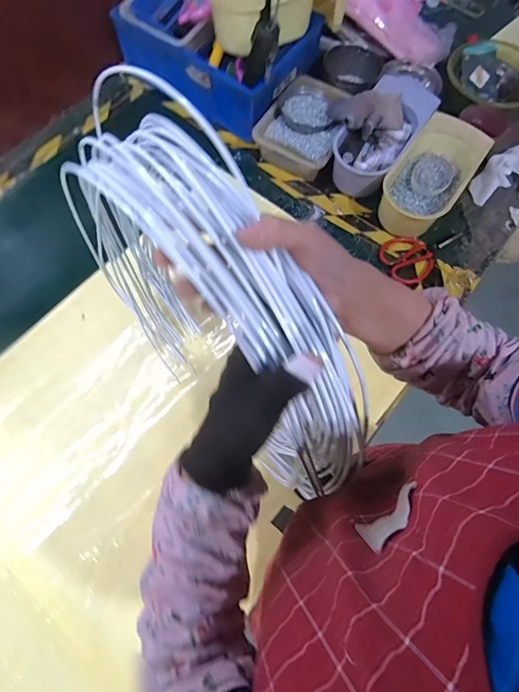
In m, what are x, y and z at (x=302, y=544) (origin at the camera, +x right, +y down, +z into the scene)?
(0.037, 0.171, 0.327)

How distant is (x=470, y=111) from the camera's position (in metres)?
0.910

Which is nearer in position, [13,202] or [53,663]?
[53,663]

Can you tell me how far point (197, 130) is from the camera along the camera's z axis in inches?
36.60

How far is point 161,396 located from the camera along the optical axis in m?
0.694

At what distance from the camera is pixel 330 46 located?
954mm

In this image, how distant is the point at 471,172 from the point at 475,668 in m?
0.903

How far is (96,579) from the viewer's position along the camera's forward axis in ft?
1.928

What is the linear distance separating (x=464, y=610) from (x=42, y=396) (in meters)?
0.703

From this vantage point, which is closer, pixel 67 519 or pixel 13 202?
pixel 67 519

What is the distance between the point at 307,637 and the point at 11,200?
973 millimetres

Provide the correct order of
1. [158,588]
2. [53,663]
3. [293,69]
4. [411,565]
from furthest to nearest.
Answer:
[293,69], [53,663], [158,588], [411,565]

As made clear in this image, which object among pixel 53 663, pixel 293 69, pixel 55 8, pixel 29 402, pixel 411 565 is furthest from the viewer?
pixel 293 69

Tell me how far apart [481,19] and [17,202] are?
1.389m

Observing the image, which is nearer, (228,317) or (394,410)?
(228,317)

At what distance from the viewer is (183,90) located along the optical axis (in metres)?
0.902

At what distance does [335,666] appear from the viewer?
8.63 inches

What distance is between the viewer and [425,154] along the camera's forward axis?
2.720 feet

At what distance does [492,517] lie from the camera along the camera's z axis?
0.213m

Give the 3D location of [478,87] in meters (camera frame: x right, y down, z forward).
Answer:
(0.559, -0.660, 0.973)

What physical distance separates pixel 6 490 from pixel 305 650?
1.940ft

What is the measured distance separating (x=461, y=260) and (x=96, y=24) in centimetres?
95.0

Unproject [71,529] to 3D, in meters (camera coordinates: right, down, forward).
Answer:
(-0.302, 0.295, 0.612)
